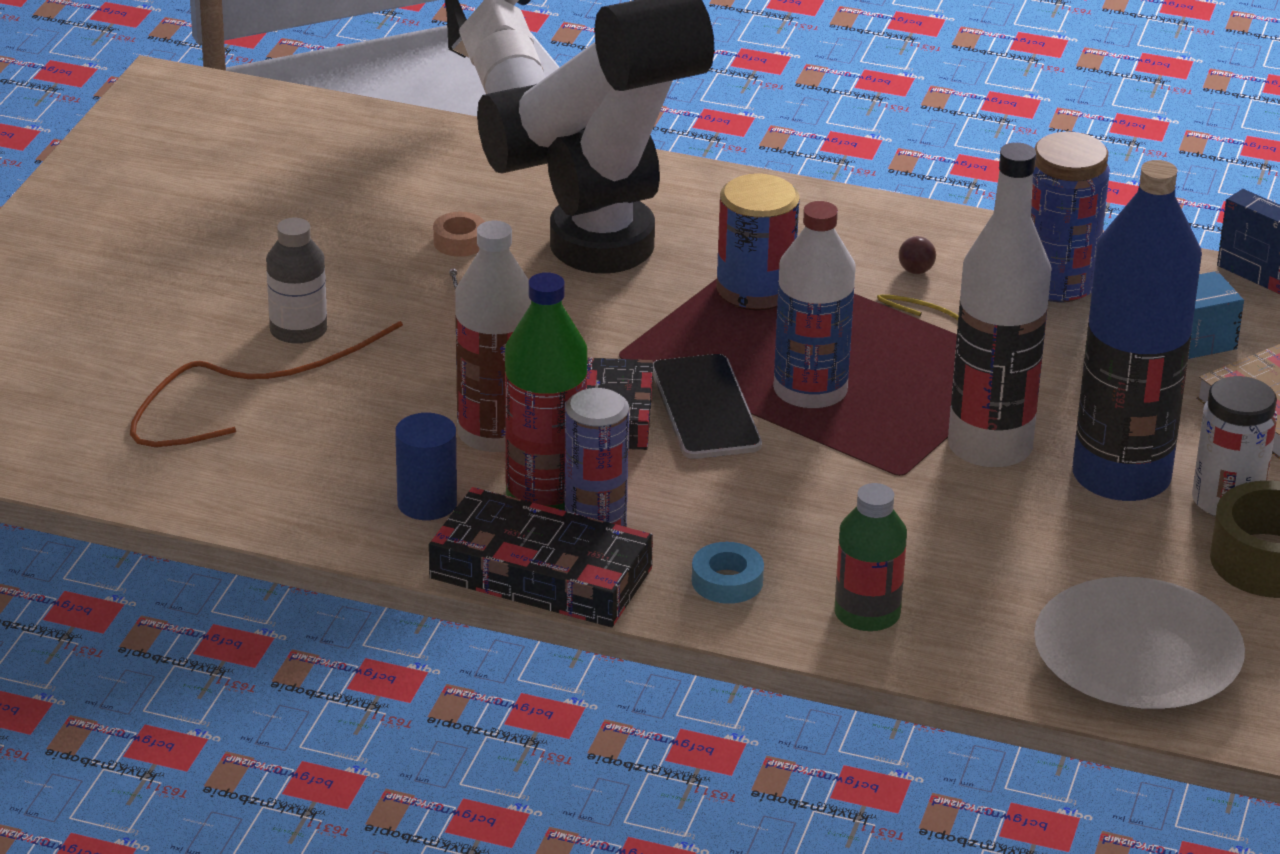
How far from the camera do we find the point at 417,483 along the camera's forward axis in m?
2.947

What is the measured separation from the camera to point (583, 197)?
323.8cm

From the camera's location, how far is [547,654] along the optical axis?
410.1cm

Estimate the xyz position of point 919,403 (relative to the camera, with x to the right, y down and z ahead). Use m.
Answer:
(0.253, -0.021, 3.123)

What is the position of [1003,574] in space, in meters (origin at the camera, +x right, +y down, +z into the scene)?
(0.308, 0.125, 2.922)

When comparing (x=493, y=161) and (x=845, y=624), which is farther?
(x=493, y=161)

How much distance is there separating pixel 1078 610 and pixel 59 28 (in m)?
2.865

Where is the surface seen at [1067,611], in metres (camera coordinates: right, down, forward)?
(0.354, 0.153, 2.857)

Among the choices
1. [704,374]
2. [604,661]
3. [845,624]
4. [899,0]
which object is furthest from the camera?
[899,0]

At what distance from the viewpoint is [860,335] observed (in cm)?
321.1

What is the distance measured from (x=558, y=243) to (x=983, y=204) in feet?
5.762

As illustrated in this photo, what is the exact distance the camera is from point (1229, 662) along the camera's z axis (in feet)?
9.198

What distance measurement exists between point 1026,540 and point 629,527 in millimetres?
341

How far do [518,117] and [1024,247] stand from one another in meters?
0.571

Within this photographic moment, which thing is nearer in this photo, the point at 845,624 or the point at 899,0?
the point at 845,624

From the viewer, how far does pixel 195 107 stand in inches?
139.08

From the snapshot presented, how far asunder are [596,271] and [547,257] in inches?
2.23

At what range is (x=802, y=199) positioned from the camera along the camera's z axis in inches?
134.18

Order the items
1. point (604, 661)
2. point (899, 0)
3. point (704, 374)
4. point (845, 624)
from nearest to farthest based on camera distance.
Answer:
point (845, 624) < point (704, 374) < point (604, 661) < point (899, 0)

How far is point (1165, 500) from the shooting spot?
3.012 meters

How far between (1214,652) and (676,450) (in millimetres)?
523

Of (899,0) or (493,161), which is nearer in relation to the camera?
(493,161)

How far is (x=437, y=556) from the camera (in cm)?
288.5
